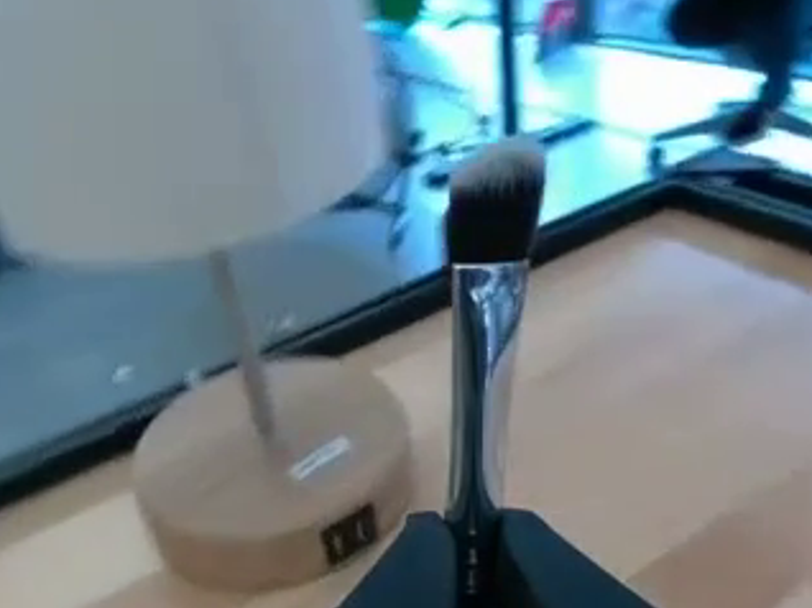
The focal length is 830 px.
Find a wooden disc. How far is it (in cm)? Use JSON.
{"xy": [261, 512], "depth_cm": 37.1}
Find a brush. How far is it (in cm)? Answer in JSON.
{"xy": [488, 300], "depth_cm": 9.7}
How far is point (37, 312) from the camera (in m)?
2.720
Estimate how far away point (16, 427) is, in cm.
218.1
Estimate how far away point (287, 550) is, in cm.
36.5
